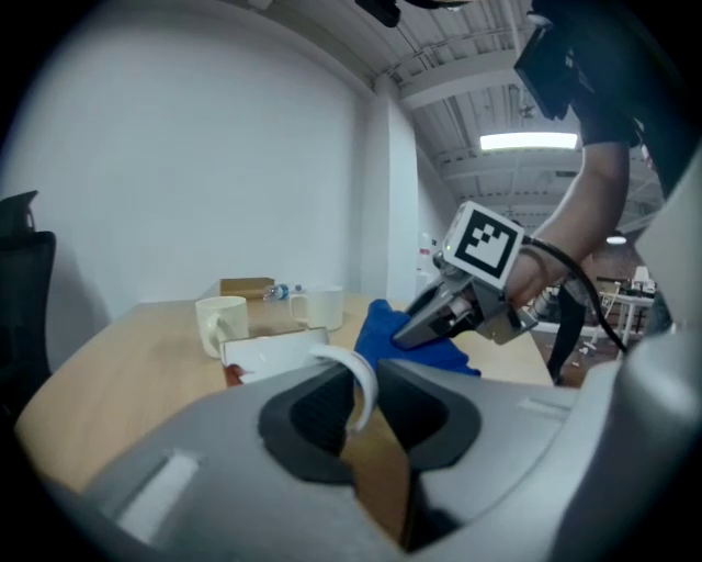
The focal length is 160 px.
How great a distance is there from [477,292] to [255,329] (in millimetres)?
418

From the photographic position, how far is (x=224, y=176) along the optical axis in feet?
1.82

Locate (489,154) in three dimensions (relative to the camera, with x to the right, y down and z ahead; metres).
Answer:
(2.231, -2.081, 1.886)

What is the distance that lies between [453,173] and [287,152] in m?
2.90

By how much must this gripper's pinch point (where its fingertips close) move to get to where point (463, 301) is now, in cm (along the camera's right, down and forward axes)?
(10.3, -3.1, 4.1)

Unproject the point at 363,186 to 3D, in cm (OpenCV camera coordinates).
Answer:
(6.5, -73.9, 120.7)

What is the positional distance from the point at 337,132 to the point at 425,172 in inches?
68.16

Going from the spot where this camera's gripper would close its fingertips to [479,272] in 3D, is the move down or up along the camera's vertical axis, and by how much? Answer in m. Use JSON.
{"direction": "up", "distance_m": 0.059}

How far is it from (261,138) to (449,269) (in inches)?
40.69

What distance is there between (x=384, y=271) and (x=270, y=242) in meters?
0.73

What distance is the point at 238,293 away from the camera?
578mm

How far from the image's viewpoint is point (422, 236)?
1638mm

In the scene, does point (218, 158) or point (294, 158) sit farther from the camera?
point (294, 158)

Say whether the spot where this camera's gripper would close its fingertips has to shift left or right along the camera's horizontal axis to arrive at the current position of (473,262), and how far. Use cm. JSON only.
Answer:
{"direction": "right", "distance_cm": 9.9}

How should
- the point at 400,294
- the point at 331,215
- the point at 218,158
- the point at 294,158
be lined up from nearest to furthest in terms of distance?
the point at 218,158, the point at 294,158, the point at 331,215, the point at 400,294

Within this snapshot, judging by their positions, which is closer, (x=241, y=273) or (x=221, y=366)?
(x=221, y=366)

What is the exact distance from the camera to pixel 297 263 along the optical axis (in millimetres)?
888

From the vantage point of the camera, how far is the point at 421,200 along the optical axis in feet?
6.66

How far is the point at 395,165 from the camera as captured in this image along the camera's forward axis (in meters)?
1.09

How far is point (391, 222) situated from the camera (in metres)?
1.08

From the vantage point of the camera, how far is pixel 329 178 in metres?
0.98

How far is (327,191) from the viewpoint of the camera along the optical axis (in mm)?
978

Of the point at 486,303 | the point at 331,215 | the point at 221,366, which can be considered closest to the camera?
the point at 486,303

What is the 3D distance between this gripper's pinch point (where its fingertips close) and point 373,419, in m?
0.09

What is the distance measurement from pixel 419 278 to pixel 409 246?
1.339 feet

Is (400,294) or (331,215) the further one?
(400,294)

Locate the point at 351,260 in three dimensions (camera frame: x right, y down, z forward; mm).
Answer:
(-28, -134, 1187)
